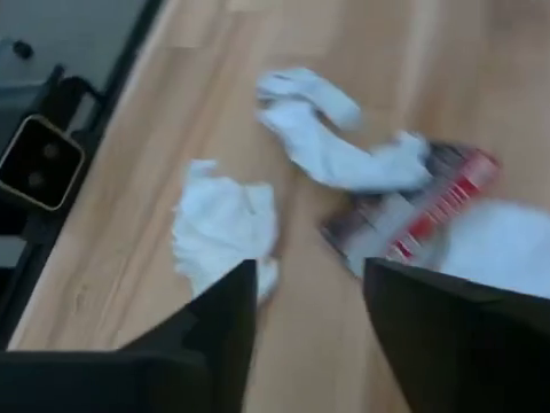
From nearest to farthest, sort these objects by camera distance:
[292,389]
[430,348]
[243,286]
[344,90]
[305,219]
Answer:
[430,348]
[243,286]
[292,389]
[305,219]
[344,90]

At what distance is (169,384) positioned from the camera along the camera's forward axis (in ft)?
0.158

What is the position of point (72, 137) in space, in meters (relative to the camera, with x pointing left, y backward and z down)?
(0.126, -0.229, -0.043)

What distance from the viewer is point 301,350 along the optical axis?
0.568ft

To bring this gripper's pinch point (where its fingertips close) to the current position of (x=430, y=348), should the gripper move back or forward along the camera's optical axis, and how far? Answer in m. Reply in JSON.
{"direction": "back", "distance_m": 0.044}

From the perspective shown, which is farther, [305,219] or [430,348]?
[305,219]

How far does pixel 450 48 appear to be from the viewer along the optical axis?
0.723ft

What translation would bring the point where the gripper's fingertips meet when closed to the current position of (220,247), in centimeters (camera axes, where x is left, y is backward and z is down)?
(3.7, -6.9, 0.0)

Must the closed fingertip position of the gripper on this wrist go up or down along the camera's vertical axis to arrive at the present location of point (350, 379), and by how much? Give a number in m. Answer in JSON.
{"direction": "down", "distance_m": 0.058}

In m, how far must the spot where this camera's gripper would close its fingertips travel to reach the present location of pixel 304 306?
0.077

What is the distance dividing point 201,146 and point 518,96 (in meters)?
0.182

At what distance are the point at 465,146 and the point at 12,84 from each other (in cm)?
179.6

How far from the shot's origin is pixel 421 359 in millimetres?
68

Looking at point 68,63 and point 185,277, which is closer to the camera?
point 185,277

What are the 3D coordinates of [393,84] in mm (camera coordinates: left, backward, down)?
(-70, -219, -72)

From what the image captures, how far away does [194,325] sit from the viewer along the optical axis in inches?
2.66

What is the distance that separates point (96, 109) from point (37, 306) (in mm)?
133

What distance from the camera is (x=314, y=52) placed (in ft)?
0.785

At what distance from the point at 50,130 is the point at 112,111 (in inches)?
2.12

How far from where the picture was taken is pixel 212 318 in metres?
0.070

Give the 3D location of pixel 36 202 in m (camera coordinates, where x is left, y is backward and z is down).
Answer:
(0.133, -0.204, -0.002)

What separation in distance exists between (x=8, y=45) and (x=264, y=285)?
200.3 cm

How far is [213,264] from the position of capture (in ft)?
0.583

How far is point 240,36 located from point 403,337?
0.238 m

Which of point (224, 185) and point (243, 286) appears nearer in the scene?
point (243, 286)

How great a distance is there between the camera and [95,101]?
0.254 meters

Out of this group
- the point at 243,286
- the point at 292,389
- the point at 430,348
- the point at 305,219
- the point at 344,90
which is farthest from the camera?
the point at 344,90
